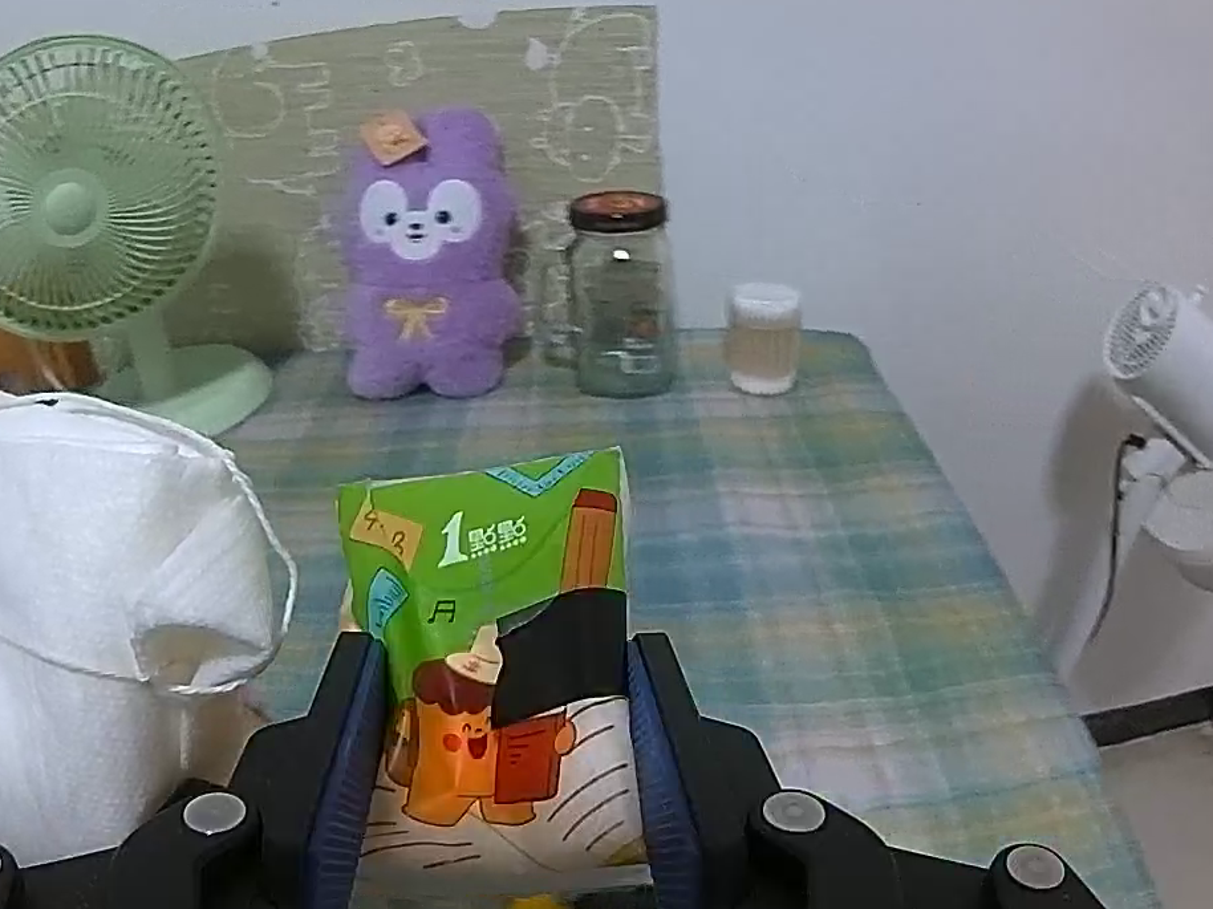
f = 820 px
Horizontal direction for moving the purple plush toy to the green fan? (left/right)
Answer:
left
So the gripper opens to 270 millimeters. Is the purple plush toy narrow enough for it?
Answer:
yes
